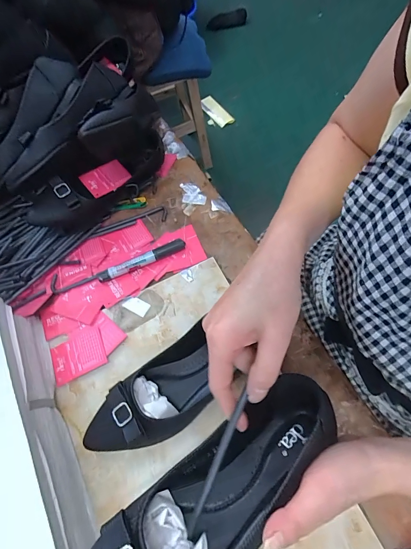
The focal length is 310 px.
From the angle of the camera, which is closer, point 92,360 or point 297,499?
point 297,499

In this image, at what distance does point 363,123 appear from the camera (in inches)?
13.73

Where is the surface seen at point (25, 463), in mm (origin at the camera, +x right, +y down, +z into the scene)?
(-184, 193, 319)

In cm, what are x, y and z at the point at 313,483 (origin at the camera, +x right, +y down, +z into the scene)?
(7.7, 15.0, 22.4)

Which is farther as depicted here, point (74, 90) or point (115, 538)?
point (74, 90)

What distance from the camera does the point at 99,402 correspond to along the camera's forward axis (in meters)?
0.39

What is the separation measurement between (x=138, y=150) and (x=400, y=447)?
53.3 centimetres

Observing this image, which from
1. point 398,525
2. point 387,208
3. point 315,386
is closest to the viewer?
point 387,208

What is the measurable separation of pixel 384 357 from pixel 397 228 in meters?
0.13

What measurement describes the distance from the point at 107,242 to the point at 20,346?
196 millimetres

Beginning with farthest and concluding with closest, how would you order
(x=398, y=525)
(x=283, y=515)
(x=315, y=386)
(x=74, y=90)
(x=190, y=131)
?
(x=190, y=131) > (x=74, y=90) > (x=398, y=525) > (x=315, y=386) > (x=283, y=515)

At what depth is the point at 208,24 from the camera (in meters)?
2.25

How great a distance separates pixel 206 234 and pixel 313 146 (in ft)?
0.67

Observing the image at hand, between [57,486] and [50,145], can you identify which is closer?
[57,486]

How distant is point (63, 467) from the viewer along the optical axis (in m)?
0.34

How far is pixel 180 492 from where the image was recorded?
26.4 cm

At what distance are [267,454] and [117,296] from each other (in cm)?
28.3

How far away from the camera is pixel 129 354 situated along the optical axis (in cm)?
41.6

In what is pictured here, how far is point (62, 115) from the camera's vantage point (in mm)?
441

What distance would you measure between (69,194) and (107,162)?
10.2 cm

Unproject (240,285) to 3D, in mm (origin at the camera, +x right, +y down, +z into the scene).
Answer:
(28, 9, 252)

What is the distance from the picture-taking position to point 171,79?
1072mm

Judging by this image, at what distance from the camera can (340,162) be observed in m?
0.33
